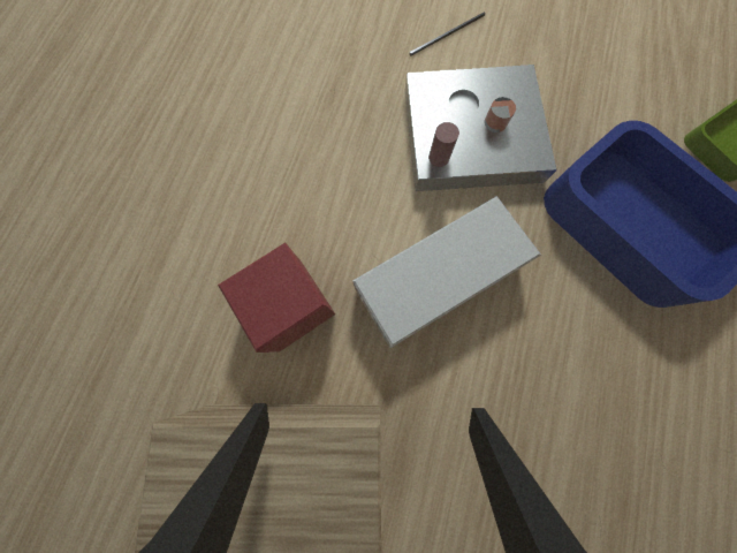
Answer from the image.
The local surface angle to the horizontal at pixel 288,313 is 0°.
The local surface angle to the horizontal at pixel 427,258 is 0°.
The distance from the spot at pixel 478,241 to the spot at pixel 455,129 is 71 mm.
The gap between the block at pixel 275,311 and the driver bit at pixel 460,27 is 194 mm.
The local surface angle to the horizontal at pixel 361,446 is 0°.
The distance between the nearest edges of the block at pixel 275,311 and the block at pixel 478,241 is 20 mm.
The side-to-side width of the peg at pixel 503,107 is 17 mm.
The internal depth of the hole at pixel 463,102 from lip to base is 4 mm.
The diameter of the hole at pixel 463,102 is 22 mm.
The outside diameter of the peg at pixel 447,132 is 15 mm.
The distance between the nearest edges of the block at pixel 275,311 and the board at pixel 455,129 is 98 mm.
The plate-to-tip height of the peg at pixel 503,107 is 15 mm.
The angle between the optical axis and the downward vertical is 13°.
